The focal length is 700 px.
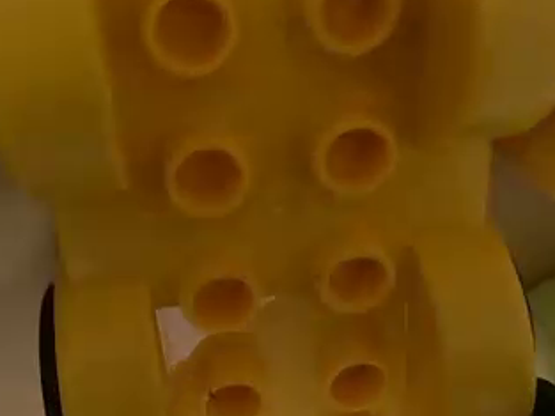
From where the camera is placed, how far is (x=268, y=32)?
0.07 m

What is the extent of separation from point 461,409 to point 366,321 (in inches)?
0.55

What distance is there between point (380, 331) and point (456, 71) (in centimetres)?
3.4

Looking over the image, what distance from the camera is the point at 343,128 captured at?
0.226 ft

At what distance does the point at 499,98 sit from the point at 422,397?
3.7 cm

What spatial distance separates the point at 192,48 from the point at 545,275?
8.0cm

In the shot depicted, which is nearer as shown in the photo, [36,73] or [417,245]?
[36,73]

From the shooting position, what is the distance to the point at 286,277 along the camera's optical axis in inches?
3.12

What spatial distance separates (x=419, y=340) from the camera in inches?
3.23

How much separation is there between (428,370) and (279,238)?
0.075ft

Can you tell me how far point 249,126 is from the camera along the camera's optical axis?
0.229 feet

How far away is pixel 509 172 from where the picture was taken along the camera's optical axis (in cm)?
10.8

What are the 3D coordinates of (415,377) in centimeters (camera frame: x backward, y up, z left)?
(-8.4, -2.0, -1.6)

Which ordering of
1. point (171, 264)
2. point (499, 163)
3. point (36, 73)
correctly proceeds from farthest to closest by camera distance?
point (499, 163)
point (171, 264)
point (36, 73)

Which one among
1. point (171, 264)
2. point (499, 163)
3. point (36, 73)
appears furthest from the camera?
point (499, 163)

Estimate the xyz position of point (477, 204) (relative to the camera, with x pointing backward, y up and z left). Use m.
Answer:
(-0.081, 0.001, -0.022)

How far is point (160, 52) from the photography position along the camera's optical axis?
61 millimetres

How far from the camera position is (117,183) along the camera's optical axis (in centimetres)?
6.4

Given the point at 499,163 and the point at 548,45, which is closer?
the point at 548,45

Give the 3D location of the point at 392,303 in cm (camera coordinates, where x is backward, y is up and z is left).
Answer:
(-8.3, -1.1, -1.3)

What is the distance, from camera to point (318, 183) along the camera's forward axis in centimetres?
7.4

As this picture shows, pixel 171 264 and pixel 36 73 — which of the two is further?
pixel 171 264
